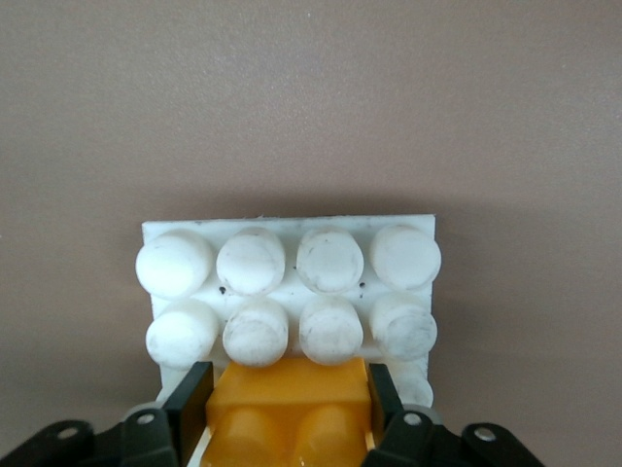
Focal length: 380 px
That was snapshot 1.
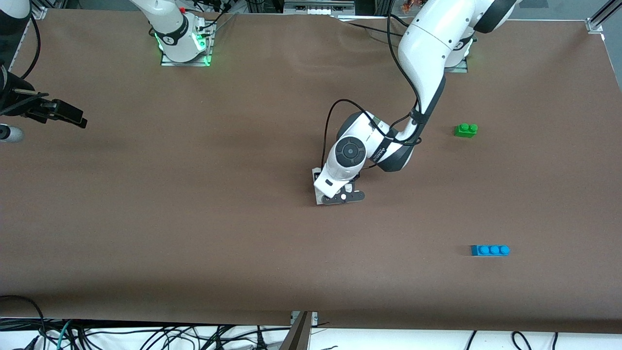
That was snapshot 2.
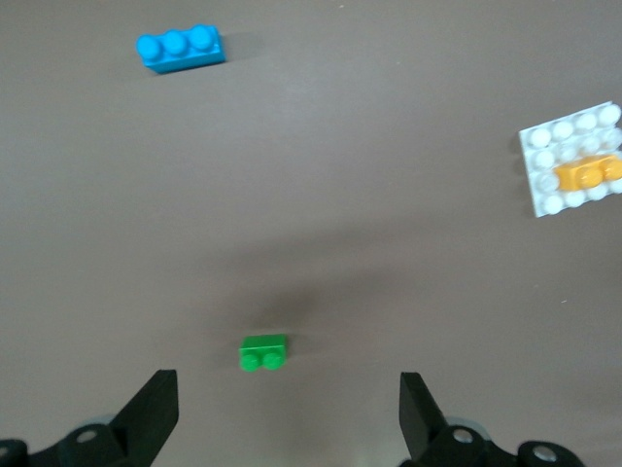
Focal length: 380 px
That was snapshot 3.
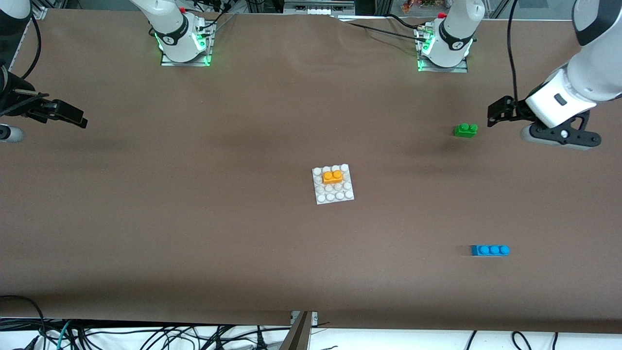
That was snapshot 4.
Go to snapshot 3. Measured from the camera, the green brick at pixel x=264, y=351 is 54 centimetres away.
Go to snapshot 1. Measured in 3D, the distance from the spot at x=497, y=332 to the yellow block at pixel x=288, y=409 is 12 centimetres.
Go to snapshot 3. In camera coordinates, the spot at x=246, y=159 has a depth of 52 centimetres.
